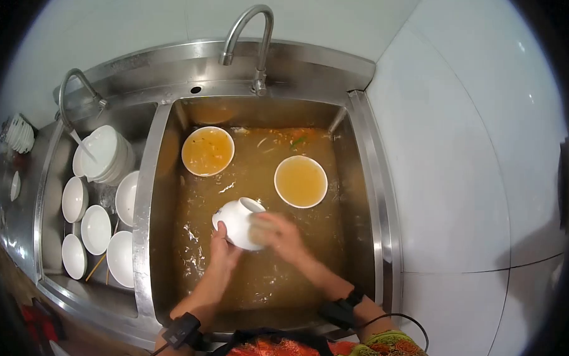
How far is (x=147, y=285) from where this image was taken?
279mm

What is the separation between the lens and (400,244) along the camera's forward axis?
0.402 metres

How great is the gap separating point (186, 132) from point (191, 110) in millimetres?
90

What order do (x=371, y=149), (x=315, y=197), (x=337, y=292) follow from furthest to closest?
1. (x=315, y=197)
2. (x=371, y=149)
3. (x=337, y=292)

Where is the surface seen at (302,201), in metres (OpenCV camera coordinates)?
(0.052, 0.069, 0.561)

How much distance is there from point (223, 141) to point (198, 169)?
115 millimetres

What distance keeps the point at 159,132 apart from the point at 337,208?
1.769 feet

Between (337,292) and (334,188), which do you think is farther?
(334,188)

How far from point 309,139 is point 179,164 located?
16.95 inches

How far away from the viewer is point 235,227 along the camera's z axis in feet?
1.503

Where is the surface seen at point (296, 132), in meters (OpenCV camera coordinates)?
(0.042, -0.155, 0.638)

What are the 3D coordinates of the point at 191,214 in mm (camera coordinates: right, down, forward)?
(-264, 103, 496)

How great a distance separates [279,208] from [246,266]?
19.1 cm

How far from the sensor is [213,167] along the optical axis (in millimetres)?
555

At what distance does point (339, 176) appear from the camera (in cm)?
60.8

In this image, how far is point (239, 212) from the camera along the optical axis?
480 mm

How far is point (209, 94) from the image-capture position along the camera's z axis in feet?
1.548

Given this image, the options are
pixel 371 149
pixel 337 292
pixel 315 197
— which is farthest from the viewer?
pixel 315 197

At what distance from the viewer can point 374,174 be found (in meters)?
0.460

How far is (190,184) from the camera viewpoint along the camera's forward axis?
52.7 centimetres

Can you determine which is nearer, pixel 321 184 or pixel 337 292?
pixel 337 292

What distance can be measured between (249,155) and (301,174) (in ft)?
0.571
